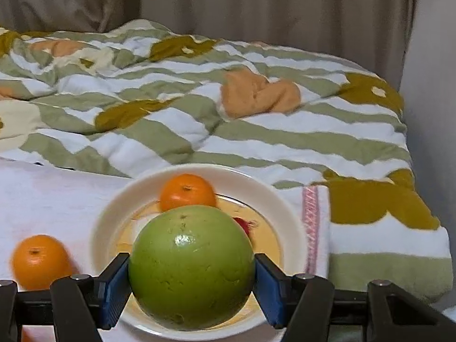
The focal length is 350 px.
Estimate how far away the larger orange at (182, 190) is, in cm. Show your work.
Physical size ≈ 5.1 cm
Endpoints: (160, 193), (213, 188)
Apparent size = sqrt((213 - 160)^2 + (193 - 188)^2) = 53 px
Depth = focal length * physical size / apparent size = 350 * 5.1 / 53 = 33.7 cm
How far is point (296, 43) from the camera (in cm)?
132.1
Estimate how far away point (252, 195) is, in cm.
36.6
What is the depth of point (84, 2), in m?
1.334
